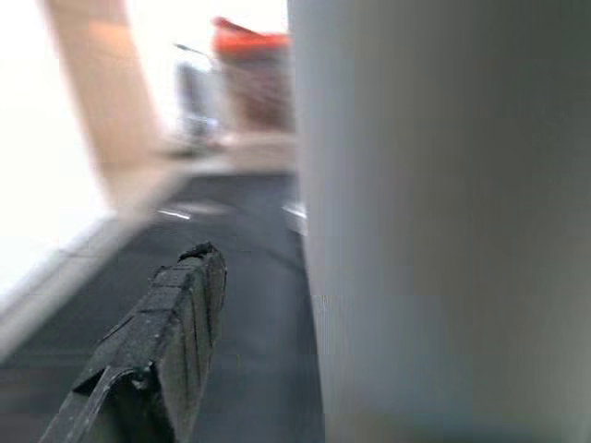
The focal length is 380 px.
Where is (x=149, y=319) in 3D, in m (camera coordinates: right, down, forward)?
(-0.026, 0.018, 0.066)

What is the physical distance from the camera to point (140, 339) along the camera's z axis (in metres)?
0.062

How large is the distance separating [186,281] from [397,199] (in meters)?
0.051

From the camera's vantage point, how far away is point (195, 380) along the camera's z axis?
7.1 centimetres

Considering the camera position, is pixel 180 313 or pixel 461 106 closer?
pixel 461 106

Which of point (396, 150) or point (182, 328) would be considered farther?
point (182, 328)

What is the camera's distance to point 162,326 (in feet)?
0.211

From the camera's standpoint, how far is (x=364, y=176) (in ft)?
0.142

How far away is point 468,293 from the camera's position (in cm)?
4.4

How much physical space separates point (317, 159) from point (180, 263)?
5.3 cm

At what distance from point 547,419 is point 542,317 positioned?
0.017m

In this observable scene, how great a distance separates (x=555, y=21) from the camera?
0.109ft

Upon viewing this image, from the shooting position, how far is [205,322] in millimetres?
77

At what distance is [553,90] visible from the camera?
35 millimetres

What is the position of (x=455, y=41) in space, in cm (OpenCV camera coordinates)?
(1.5, -1.7, 3.5)

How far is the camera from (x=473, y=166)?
3.9 cm

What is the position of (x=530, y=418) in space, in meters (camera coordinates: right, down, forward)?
(0.032, 0.027, 0.051)

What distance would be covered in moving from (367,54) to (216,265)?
0.068 m
